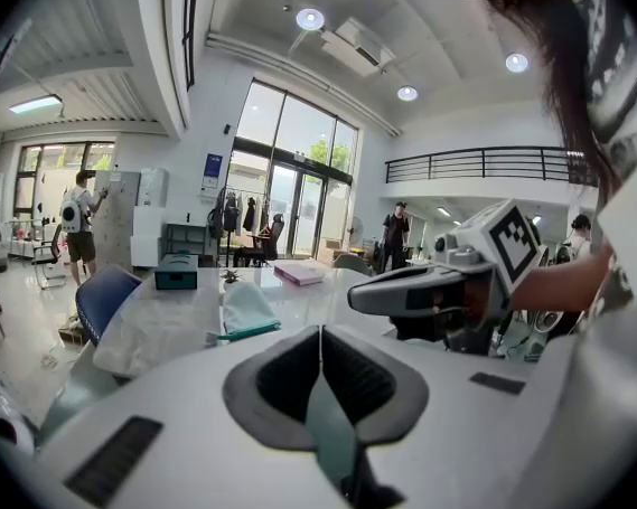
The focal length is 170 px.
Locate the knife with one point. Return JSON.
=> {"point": null}
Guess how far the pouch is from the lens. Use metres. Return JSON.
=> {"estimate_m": 0.44}
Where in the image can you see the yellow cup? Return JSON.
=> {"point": null}
